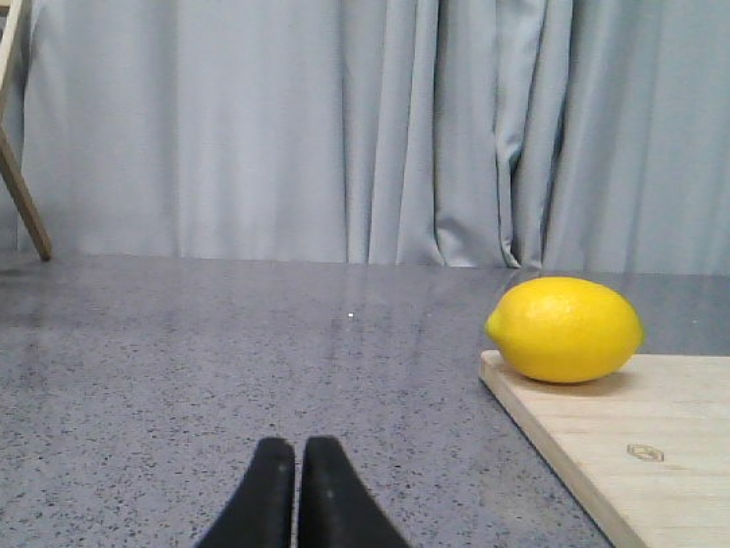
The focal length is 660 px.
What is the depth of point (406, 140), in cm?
73.5
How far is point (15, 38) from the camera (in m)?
0.620
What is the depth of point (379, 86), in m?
0.726
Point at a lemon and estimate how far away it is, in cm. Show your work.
Position in the image: (565, 329)
Opposite edges: (565, 276), (565, 383)
Apparent span = 383 - 276 = 107 px
Actual span ≈ 6.4 cm
Depth = focal length × actual span / apparent span = 660 × 6.4 / 107 = 39.5 cm
